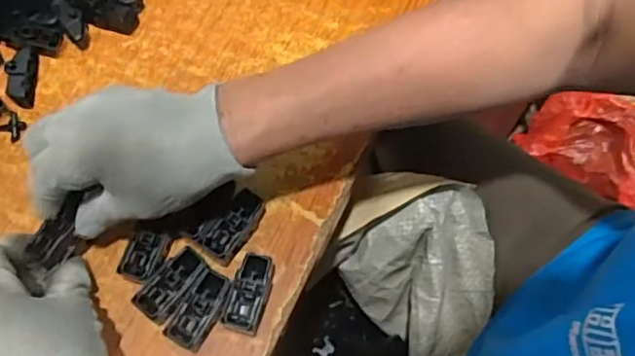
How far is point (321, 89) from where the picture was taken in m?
0.342

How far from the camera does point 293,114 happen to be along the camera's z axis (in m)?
0.340

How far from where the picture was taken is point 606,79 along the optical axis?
34.7cm

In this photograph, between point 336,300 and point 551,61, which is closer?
point 551,61

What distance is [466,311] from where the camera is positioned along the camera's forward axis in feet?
1.758

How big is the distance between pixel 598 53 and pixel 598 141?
416 millimetres

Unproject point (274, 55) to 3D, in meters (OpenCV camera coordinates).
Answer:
(-0.034, -0.097, 0.477)

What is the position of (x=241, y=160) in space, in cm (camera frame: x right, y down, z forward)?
(-4.3, -1.0, 34.2)

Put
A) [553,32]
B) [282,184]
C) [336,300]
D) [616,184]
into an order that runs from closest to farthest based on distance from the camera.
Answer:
[553,32]
[282,184]
[336,300]
[616,184]

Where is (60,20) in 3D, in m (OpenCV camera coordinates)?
(-0.199, -0.122, 0.466)

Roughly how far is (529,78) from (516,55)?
17 mm

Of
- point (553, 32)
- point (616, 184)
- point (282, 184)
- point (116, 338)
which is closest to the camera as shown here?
point (553, 32)

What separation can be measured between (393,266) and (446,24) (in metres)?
0.256

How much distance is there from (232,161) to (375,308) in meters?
0.293

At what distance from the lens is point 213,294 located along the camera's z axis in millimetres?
379

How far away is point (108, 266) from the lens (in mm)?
404

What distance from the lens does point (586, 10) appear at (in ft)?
1.068

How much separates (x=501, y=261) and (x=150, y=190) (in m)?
0.308

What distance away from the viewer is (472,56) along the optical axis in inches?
13.41

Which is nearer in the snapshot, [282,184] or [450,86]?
[450,86]

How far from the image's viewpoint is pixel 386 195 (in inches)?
19.92

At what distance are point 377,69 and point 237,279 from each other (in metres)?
0.160

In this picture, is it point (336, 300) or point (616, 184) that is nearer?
point (336, 300)
